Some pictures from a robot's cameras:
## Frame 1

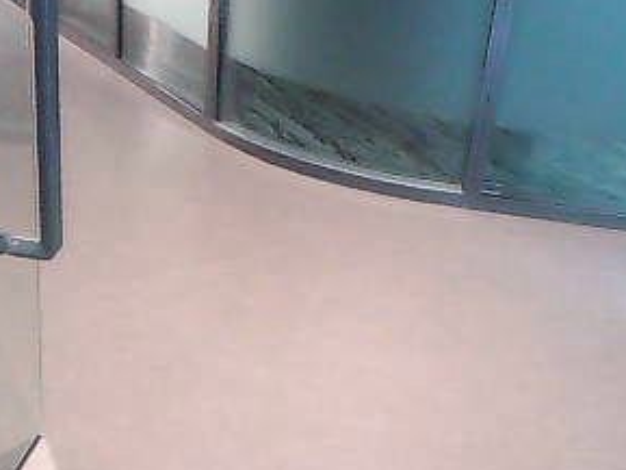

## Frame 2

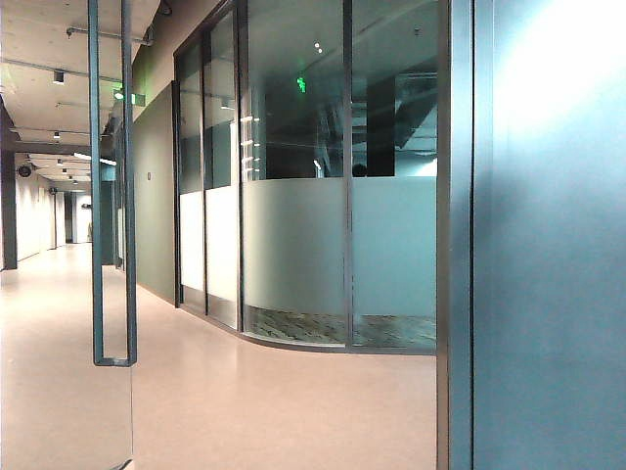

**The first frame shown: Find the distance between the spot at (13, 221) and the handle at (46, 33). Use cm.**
Approx. 27 centimeters.

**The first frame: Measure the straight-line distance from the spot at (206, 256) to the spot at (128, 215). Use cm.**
Approx. 30 centimeters.

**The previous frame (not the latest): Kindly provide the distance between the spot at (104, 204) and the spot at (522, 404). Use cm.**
Approx. 126 centimeters.

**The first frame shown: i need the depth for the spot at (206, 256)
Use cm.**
Approx. 241 centimeters.

